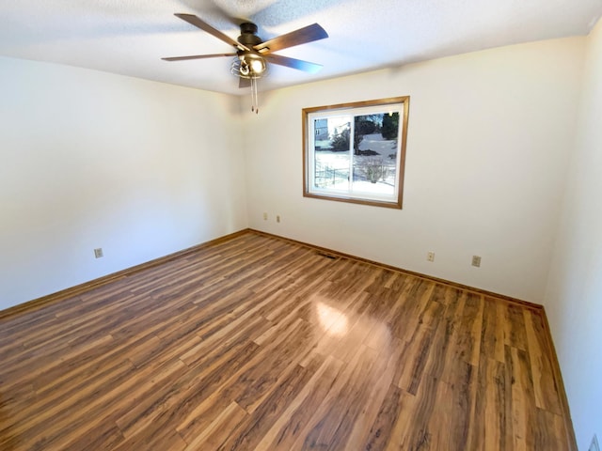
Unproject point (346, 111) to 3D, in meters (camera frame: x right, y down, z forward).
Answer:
(0.57, -1.42, 3.31)

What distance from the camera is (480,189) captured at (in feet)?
8.32

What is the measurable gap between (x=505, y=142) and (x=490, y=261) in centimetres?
112

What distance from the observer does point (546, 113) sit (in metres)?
2.16

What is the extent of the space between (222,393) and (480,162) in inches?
112

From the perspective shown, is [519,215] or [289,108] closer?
[519,215]

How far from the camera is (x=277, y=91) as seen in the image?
3.85 meters

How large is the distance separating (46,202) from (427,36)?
373cm

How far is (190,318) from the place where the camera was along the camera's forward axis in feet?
7.86

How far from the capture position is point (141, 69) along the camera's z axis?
277 centimetres

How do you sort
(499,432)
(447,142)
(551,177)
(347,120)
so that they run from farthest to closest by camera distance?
(347,120), (447,142), (551,177), (499,432)

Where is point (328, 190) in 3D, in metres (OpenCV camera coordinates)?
(0.40, -0.50, 3.81)

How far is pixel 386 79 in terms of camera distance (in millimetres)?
2885

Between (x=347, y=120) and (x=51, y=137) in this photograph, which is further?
(x=347, y=120)

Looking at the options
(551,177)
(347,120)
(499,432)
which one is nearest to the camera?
(499,432)

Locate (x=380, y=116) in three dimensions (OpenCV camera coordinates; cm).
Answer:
(92, -127, 309)

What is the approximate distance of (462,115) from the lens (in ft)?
8.23

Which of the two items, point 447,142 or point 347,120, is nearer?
point 447,142

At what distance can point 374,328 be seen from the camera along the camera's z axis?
2.22 m

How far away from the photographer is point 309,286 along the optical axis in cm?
294

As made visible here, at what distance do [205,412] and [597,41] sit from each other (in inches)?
132

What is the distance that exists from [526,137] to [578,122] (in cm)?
31

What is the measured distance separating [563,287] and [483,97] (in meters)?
1.68
